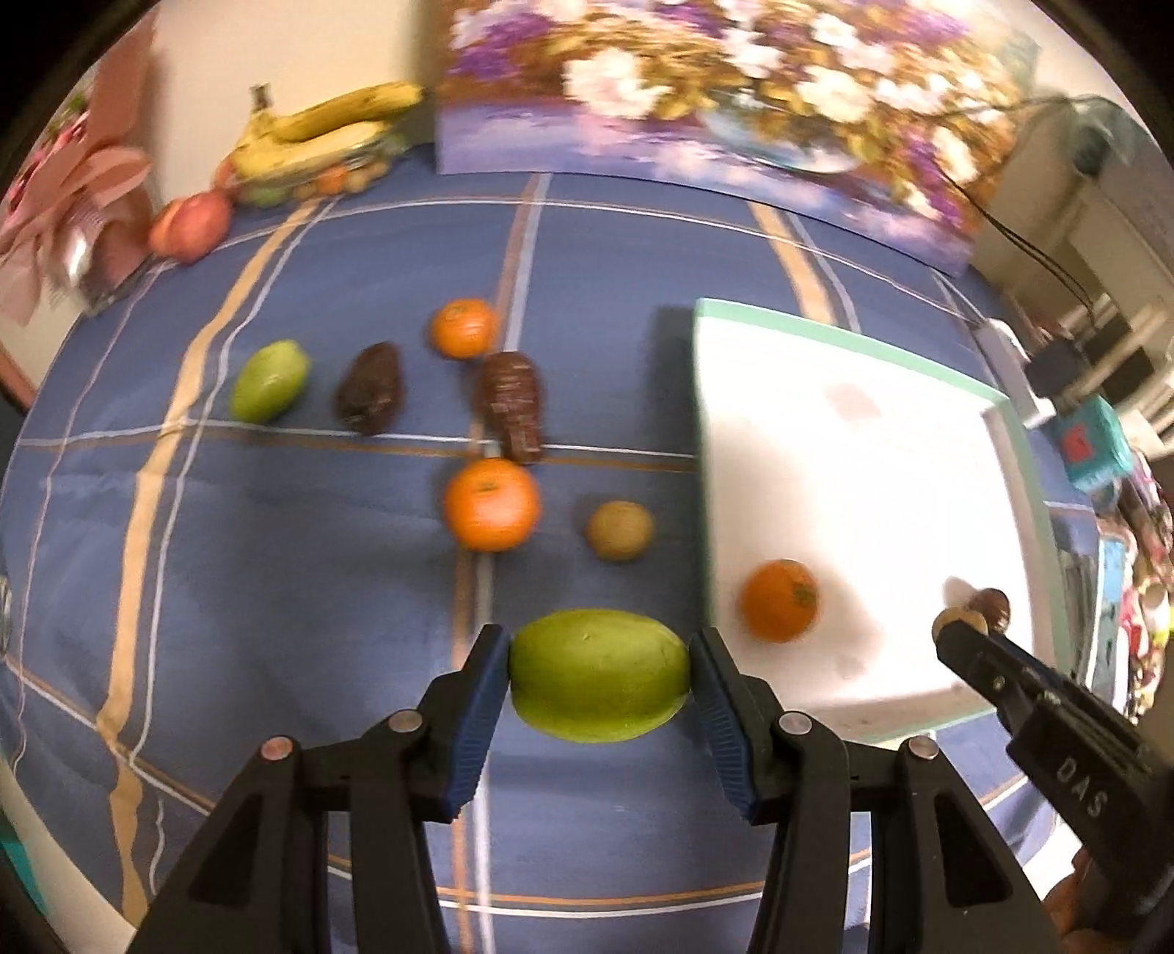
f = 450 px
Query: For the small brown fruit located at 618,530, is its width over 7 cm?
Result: no
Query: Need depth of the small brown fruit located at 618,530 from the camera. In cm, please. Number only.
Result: 18.4
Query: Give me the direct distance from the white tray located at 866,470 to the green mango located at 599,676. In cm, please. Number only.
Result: 21.4
